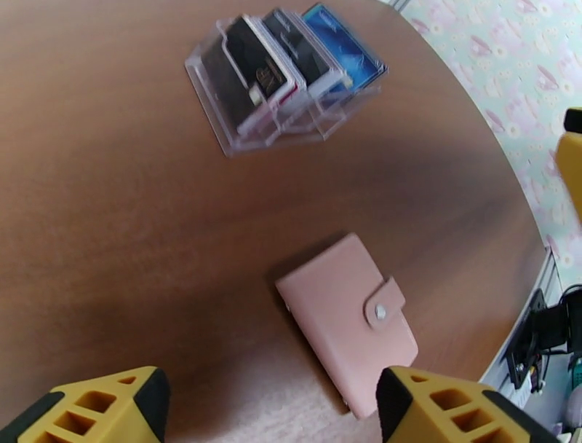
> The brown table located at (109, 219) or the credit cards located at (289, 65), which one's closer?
The brown table.
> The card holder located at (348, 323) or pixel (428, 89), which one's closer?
The card holder located at (348, 323).
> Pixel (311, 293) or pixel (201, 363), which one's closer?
Pixel (201, 363).
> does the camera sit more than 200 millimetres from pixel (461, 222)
Yes.
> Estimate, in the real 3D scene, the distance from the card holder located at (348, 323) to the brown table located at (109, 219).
Approximately 157 millimetres.
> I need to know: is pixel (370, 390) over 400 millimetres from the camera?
No.
